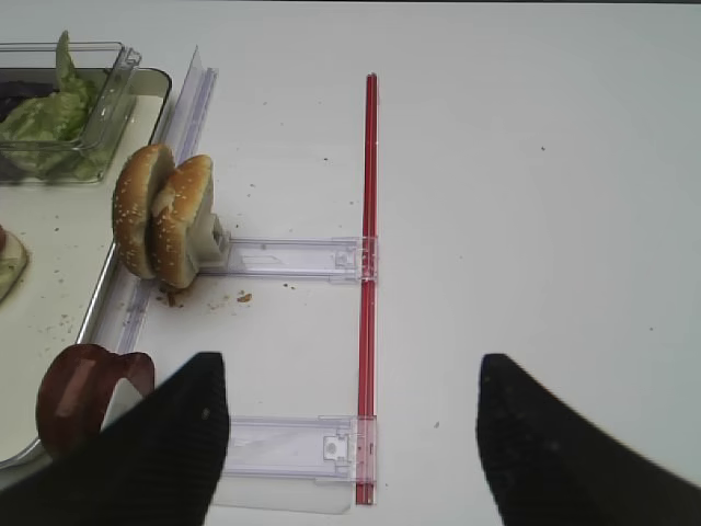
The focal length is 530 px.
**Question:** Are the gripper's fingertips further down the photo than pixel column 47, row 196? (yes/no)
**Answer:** yes

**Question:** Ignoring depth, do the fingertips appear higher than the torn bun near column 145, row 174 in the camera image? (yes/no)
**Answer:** no

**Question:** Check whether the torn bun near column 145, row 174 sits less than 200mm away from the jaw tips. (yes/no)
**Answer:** no

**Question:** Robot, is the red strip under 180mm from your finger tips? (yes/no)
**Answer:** no

